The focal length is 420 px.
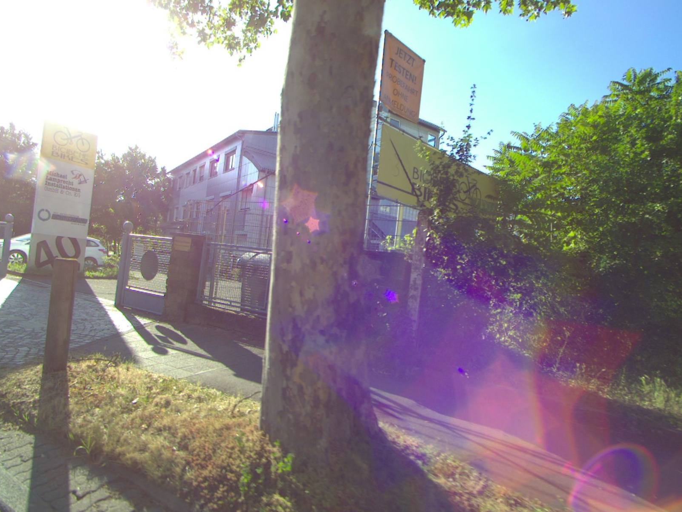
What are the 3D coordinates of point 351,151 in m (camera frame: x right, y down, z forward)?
(0.06, -0.57, 2.41)

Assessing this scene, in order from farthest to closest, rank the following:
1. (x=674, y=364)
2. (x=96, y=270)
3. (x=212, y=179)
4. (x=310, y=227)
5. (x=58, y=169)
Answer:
1. (x=212, y=179)
2. (x=96, y=270)
3. (x=58, y=169)
4. (x=674, y=364)
5. (x=310, y=227)

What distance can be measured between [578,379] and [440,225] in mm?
3434

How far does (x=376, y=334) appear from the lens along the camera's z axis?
5517 mm

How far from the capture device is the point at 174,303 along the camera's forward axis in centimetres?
773

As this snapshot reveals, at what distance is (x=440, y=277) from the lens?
5757mm

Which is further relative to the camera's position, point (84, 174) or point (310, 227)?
point (84, 174)

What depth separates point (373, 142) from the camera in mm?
2427

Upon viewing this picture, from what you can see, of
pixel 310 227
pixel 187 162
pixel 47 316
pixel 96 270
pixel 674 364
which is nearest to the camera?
pixel 310 227

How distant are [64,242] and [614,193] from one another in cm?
1658

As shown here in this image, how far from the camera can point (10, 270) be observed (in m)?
12.9

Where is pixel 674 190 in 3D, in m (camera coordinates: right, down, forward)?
(6.22, -1.18, 8.03)

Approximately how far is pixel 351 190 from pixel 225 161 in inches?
1374

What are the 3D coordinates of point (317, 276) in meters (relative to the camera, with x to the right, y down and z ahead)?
(-0.14, 0.11, 2.39)

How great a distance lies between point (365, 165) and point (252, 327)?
15.9ft

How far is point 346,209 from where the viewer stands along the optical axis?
241 centimetres

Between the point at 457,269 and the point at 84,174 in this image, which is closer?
the point at 457,269

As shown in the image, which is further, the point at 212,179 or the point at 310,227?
the point at 212,179

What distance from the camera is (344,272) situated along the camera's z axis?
7.93ft

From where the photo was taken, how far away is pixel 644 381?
672 centimetres

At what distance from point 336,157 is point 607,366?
8108mm

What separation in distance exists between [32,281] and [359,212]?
12763mm

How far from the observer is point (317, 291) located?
2371 millimetres
